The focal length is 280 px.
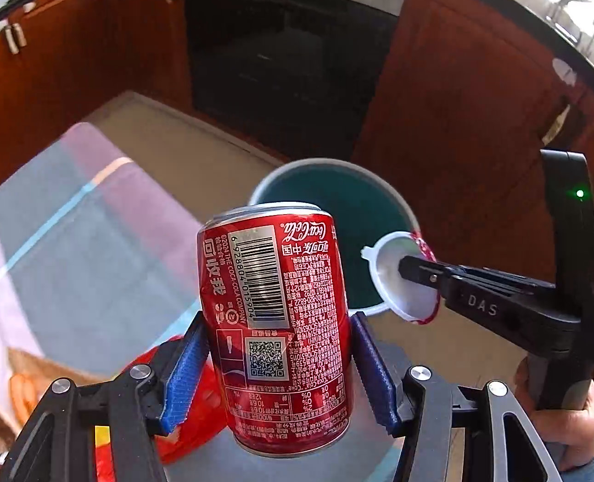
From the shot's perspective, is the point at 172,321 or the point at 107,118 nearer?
the point at 172,321

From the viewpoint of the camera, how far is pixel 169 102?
0.983 meters

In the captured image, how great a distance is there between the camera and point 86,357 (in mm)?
178

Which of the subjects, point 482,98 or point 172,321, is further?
point 482,98

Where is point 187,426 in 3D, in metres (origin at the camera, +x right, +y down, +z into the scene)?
(-0.072, 0.125, 0.149)

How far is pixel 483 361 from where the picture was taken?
0.721 metres

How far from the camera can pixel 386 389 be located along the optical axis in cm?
7.2

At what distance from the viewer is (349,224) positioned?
48.5 cm

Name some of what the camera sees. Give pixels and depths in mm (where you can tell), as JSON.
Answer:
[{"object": "table", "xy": [57, 262], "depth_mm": 214}, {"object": "dark oven", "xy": [287, 56], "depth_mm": 576}, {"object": "red cola can", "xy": [275, 317], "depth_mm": 86}, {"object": "brown paper bag", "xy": [43, 368]}, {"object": "lid", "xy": [397, 280], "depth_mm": 220}, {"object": "red plastic bag", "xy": [207, 413], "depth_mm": 150}]

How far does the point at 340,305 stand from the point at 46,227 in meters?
0.334

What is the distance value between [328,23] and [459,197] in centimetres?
49.2

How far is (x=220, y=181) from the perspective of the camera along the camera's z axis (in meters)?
0.919

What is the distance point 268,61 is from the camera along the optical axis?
618mm

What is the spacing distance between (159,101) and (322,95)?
797mm

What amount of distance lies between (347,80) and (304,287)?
0.600 meters

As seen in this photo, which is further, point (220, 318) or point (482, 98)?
point (482, 98)

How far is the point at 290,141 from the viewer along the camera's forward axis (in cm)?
80.5

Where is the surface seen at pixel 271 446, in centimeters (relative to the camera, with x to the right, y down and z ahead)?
(-0.8, 7.4, 8.2)
